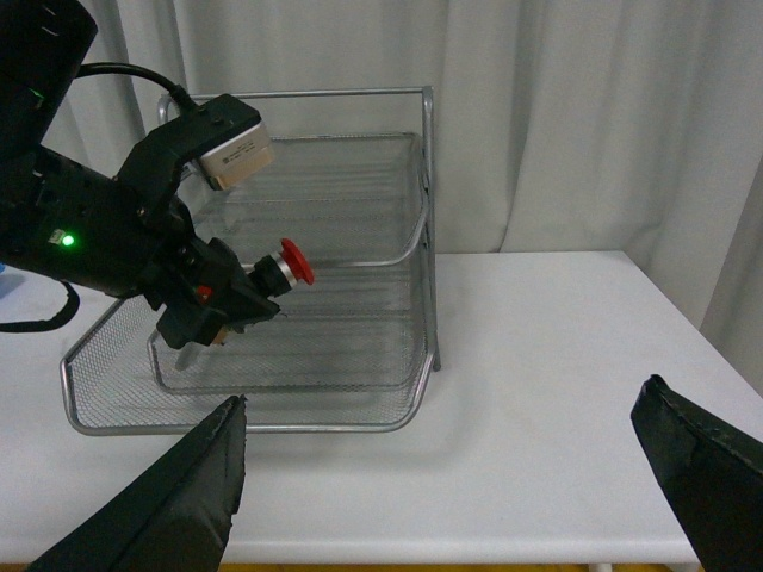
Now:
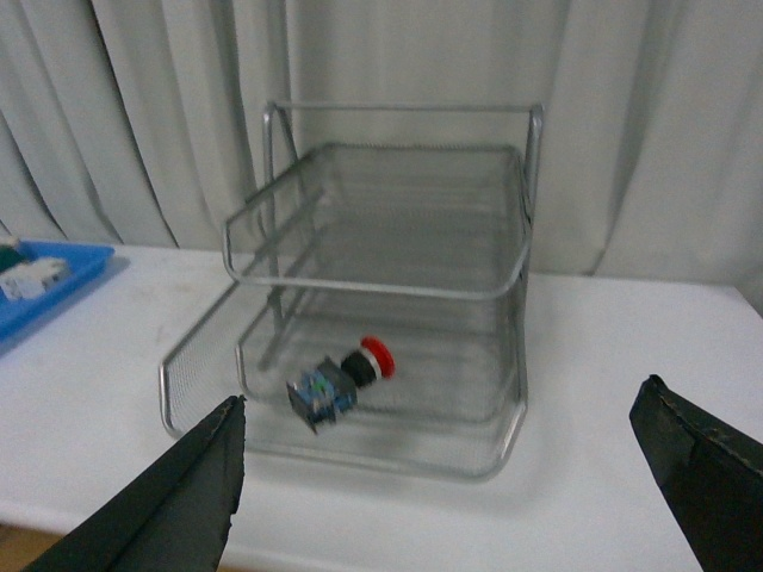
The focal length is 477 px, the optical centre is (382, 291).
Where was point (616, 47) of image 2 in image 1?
[497, 35]
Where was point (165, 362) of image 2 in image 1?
[66, 357]
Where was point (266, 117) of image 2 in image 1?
[162, 110]
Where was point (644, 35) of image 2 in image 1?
[520, 24]
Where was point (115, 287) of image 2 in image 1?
[8, 303]
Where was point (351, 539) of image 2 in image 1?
[281, 515]
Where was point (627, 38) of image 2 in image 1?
[506, 27]
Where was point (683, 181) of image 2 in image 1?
[568, 157]
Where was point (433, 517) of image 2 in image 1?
[361, 483]
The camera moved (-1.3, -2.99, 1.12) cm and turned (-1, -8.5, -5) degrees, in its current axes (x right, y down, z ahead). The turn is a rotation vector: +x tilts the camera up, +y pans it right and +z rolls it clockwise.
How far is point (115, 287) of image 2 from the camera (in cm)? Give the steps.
Same point in image 1: (8, 303)
Lens distortion: small
Corrected for the turn = (8, 303) rotated by (1, 8.5, 5) degrees = (112, 267)
Shift in y = 267 - 287 = -20 px
Pixels from centre = 267 - 291 = -24 px
Depth = (focal length * move down - pixels from centre * move ahead) / shift = (477 * (-2.99) - (-24) * 1.12) / (-20) = (-1426.23 - (-26.88)) / (-20) = -1399.35 / (-20) = 70.0 cm
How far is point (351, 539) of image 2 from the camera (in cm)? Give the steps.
Same point in image 1: (281, 515)
Lens distortion: small
Corrected for the turn = (281, 515) rotated by (1, 8.5, 5) degrees = (336, 494)
Shift in y = 494 - 539 = -45 px
Pixels from centre = 494 - 291 = 203 px
Depth = (focal length * move down - pixels from centre * move ahead) / shift = (477 * (-2.99) - 203 * 1.12) / (-45) = (-1426.23 - 227.36) / (-45) = -1653.59 / (-45) = 36.7 cm
